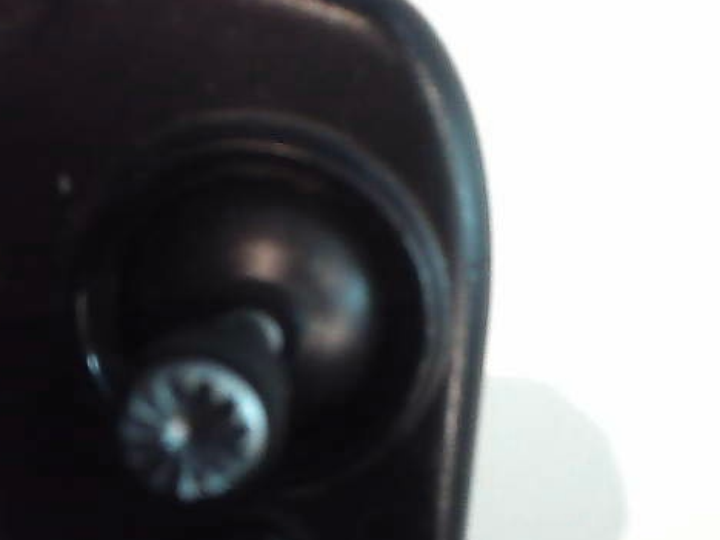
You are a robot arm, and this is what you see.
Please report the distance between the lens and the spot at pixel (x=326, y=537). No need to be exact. 3 inches
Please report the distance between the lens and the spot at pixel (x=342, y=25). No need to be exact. 2 inches
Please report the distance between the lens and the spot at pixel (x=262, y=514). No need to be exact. 3 inches
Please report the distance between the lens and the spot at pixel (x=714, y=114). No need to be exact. 4 inches
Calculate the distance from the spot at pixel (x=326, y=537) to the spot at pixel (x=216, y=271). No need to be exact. 1 inch
